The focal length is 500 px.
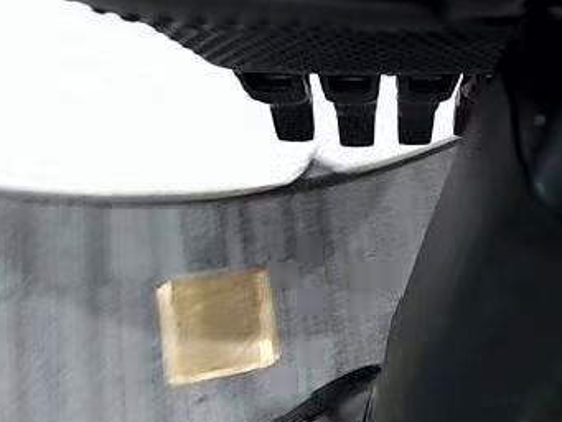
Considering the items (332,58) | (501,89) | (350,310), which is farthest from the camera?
(350,310)

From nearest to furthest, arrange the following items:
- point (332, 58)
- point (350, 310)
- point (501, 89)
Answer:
point (501, 89) < point (332, 58) < point (350, 310)

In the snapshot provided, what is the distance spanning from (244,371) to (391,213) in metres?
0.270

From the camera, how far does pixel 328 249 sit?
0.659 metres

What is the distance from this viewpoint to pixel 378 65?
0.263ft

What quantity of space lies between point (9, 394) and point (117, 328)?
136mm

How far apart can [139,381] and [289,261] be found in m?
0.222

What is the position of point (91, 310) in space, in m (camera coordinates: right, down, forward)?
(-0.220, 0.120, 0.679)

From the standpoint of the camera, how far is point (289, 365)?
2.095 feet

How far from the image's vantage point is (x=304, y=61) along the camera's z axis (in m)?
0.083

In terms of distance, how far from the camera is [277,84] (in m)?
0.111

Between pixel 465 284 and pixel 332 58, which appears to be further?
pixel 332 58

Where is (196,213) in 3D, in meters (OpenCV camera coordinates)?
(-0.102, 0.003, 0.682)

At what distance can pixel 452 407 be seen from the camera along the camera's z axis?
6.1 centimetres

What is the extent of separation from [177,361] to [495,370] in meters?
0.640

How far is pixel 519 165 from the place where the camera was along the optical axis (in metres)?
0.044

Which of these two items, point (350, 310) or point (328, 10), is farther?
point (350, 310)

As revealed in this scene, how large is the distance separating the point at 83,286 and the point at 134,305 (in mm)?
66

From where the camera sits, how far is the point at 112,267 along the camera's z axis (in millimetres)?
685

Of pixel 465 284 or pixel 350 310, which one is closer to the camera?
pixel 465 284

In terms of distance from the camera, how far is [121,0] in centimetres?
6.5

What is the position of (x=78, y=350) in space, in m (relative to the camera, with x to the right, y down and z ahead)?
(-0.232, 0.166, 0.674)

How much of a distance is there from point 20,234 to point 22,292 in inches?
2.76
